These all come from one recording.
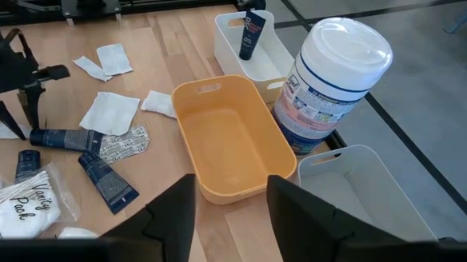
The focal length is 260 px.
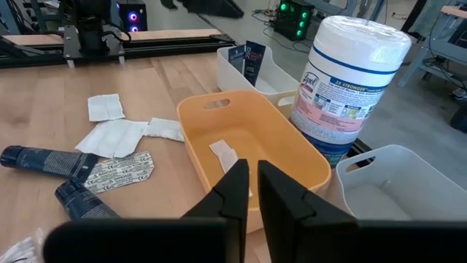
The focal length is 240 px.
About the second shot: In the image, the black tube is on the left.
